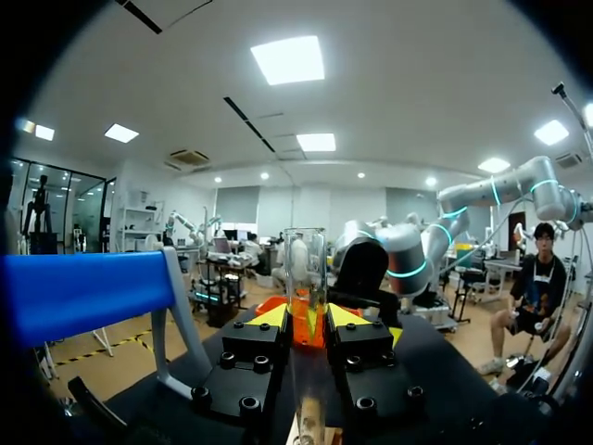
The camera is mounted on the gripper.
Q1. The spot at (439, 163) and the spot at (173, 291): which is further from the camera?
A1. The spot at (439, 163)

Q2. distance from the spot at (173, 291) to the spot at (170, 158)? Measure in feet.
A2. About 14.6 feet

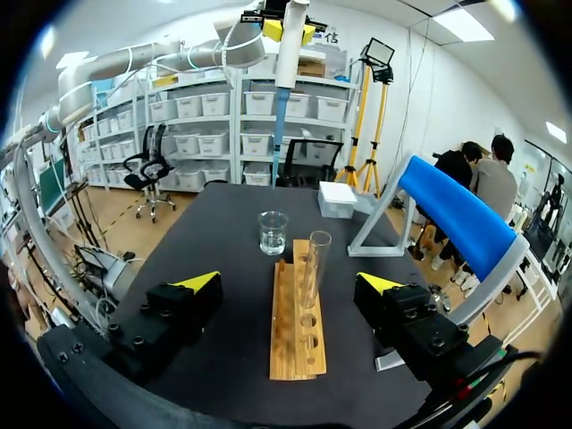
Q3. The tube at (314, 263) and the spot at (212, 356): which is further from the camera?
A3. The spot at (212, 356)

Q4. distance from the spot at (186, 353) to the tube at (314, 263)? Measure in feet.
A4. About 0.9 feet

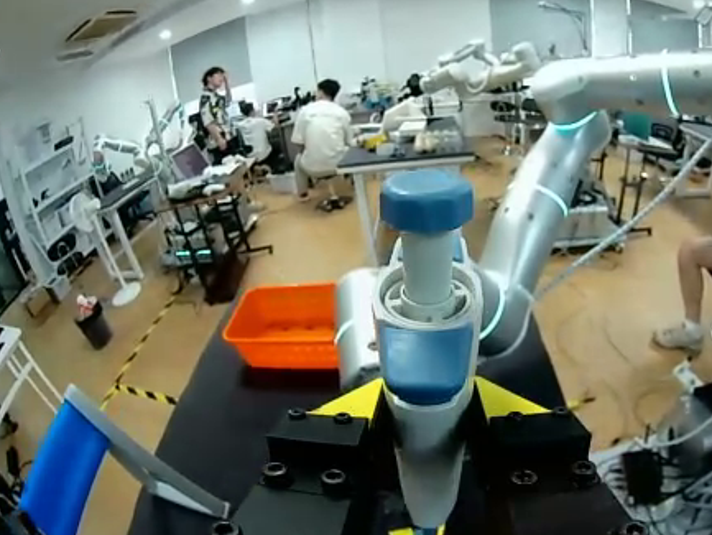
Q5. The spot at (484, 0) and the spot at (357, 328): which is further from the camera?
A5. The spot at (484, 0)

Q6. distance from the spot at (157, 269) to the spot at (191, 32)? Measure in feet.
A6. About 13.1 feet

